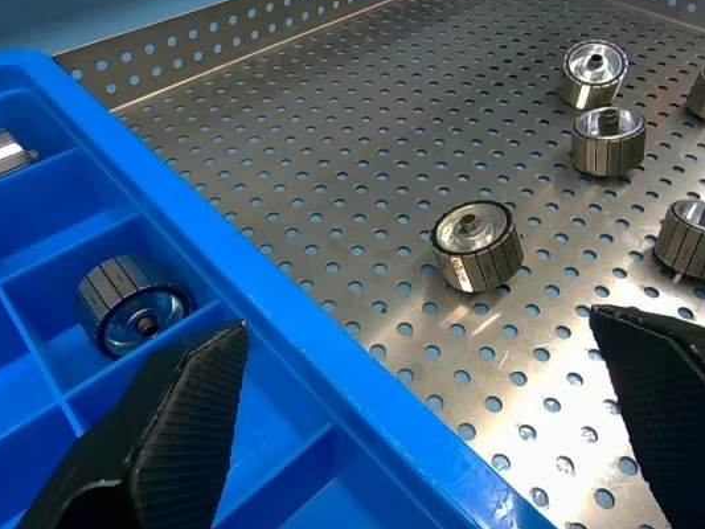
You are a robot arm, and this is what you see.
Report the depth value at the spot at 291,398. 15.7 cm.
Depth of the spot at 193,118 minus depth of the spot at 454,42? -5.7 cm.
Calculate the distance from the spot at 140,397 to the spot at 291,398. 8.9 cm.
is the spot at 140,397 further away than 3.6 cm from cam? Yes.
